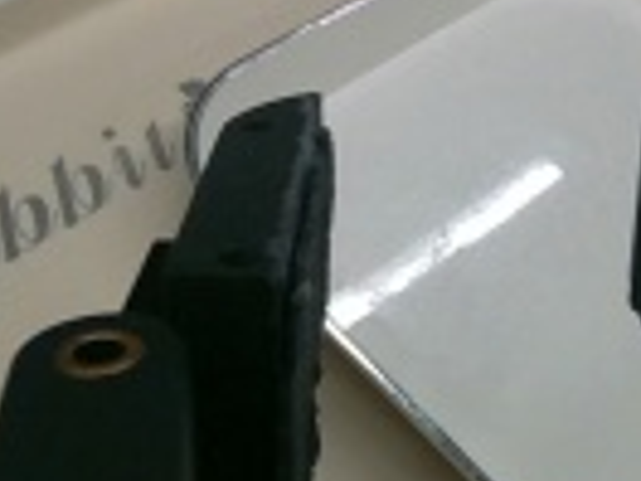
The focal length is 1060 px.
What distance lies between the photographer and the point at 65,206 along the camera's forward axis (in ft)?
0.76

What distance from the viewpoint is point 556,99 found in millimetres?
259

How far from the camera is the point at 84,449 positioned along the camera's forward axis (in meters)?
0.07

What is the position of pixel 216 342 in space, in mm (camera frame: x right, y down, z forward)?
(-7, 7, 78)

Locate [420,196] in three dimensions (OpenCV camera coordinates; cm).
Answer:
(2.3, -1.0, 23.8)

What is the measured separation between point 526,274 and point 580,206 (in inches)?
0.95

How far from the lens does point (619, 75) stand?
26.5cm

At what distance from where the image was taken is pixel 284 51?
240mm

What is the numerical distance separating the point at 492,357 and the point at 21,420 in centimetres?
15.8

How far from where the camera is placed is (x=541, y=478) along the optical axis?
0.660 ft

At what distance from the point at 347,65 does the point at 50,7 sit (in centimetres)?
7.3

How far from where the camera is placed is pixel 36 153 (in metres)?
0.24

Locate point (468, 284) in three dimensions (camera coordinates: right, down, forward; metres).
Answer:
(0.032, 0.009, 0.226)

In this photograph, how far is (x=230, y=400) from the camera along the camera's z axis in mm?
80

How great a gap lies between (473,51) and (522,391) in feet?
0.31

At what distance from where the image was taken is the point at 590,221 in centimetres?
23.8
